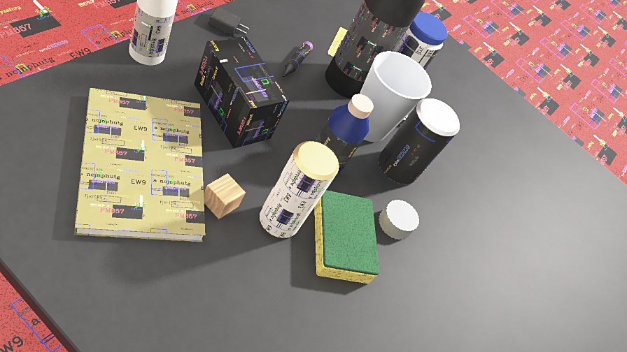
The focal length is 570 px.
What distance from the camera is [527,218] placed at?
0.90m

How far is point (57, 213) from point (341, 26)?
596 millimetres

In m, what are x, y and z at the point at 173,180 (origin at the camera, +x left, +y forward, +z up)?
(0.166, 0.678, -0.005)

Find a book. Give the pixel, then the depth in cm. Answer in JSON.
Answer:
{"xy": [141, 169], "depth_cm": 67.1}

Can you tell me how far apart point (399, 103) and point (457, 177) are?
18.2cm

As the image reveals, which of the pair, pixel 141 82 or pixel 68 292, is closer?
pixel 68 292

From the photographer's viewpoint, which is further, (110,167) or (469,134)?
(469,134)

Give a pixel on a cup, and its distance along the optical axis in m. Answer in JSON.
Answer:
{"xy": [388, 99], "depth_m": 0.787}

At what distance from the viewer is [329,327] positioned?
65.9 centimetres

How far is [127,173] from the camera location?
661 mm

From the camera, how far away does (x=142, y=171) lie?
67.0 cm

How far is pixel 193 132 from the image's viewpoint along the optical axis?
2.401 ft

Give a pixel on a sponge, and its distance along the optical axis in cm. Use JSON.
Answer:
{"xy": [346, 238], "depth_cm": 70.5}

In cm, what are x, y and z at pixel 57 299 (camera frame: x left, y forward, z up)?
(25.3, 56.7, -12.2)

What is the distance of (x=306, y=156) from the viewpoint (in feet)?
2.02

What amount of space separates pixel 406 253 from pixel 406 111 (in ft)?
0.65

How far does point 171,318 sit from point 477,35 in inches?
89.35

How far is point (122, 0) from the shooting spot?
1841 mm

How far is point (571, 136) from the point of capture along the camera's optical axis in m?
2.35

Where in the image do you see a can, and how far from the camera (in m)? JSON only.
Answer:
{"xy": [298, 188], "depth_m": 0.625}

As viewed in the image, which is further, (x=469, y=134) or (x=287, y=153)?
(x=469, y=134)
